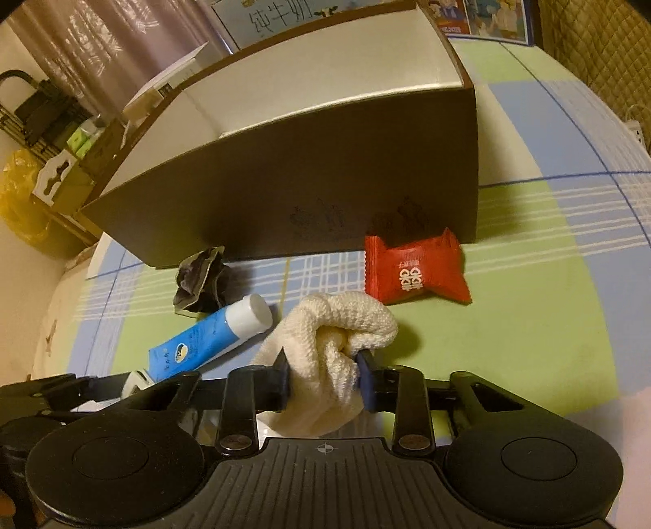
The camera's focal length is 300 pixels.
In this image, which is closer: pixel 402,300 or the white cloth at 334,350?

The white cloth at 334,350.

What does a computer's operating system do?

It manages the computer's hardware and lets other programs run on it.

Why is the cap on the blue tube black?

The cap on the blue tube is white, not black.

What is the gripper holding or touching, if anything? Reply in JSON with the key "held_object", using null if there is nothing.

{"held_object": "white knitted cloth"}

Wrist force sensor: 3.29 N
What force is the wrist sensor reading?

The wrist force sensor reads 3.29 N.

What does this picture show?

A robot gripper is working at a checked table with an open brown box and several small items in front of it.

